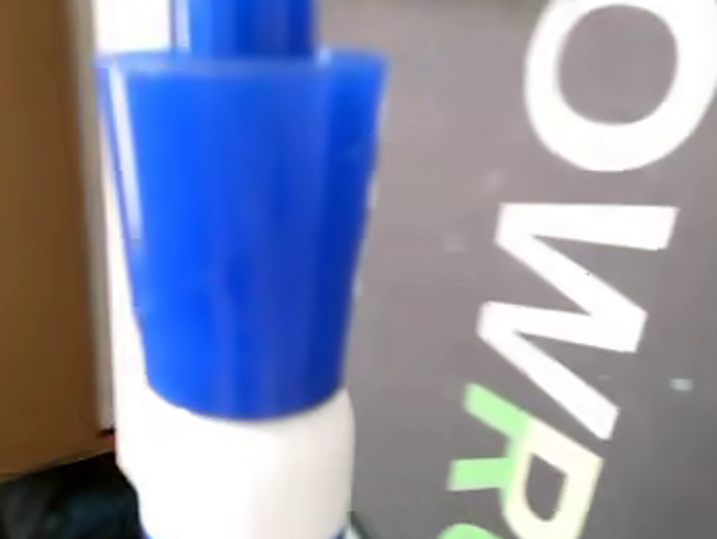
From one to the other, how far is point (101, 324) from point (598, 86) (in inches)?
14.72

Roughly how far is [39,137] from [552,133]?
1.084ft

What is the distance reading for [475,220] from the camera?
0.174 meters

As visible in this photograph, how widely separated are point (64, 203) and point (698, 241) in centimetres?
36.9

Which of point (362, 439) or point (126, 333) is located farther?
point (126, 333)

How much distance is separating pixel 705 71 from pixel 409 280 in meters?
0.082

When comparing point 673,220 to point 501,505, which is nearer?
point 673,220

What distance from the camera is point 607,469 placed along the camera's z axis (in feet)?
0.508

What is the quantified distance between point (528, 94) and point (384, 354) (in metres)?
0.079

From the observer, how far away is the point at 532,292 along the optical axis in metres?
0.164

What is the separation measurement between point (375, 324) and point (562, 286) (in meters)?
0.061

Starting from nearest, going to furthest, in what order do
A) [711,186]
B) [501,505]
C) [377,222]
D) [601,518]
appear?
[711,186], [601,518], [501,505], [377,222]

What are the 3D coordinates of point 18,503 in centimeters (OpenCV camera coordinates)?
(-55.5, 38.1, 113.0)

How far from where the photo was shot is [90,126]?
0.398m

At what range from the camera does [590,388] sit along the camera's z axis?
156mm

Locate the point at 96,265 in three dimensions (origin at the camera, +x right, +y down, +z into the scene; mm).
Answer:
(-158, -3, 436)

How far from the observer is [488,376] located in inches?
6.96

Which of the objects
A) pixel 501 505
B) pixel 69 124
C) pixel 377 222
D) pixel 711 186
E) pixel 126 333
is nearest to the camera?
pixel 711 186

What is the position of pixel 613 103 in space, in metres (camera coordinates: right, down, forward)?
(0.046, -0.030, 0.145)

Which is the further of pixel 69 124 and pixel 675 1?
pixel 69 124

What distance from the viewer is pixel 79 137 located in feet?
1.363

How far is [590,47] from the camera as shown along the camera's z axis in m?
0.147

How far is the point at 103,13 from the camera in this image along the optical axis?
1.025 ft
